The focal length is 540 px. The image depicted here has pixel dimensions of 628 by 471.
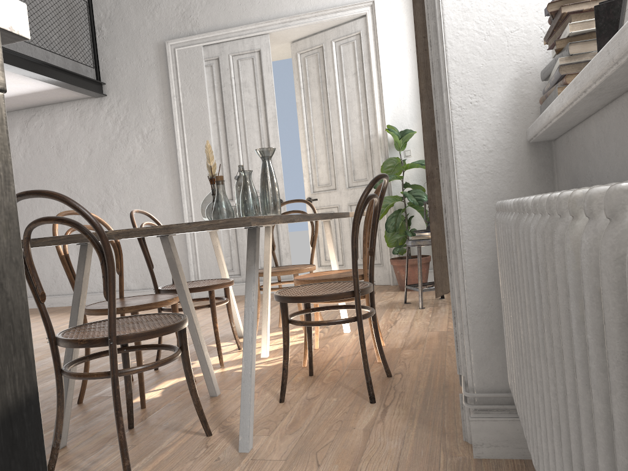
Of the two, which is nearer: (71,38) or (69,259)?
(69,259)

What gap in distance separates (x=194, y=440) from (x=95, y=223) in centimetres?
88

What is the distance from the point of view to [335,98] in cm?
593

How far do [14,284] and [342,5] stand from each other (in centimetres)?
582

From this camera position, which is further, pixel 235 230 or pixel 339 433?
pixel 235 230

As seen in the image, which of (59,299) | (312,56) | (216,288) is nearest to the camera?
(216,288)

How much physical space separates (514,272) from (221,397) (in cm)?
173

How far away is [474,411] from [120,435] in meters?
1.08

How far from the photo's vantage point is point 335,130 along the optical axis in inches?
235

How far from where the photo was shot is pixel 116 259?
2827mm

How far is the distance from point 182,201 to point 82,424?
4138 millimetres

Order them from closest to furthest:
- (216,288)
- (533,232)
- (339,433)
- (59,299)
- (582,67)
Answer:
(533,232) < (582,67) < (339,433) < (216,288) < (59,299)

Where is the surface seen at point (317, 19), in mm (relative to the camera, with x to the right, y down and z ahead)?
(35, -2324, 5722)

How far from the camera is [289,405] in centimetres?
224

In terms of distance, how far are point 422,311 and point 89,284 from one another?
4372 millimetres

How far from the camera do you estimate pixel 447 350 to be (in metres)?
2.87

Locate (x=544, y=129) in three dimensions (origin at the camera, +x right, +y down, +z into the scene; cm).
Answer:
(55, -26, 128)

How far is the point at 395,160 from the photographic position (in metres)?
5.35

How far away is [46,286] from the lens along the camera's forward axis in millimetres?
6775

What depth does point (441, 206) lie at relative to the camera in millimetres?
2207

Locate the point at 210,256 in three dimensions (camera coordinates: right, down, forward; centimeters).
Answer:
(-118, 19, 619)

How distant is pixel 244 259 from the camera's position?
611 cm

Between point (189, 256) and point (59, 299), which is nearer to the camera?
point (189, 256)
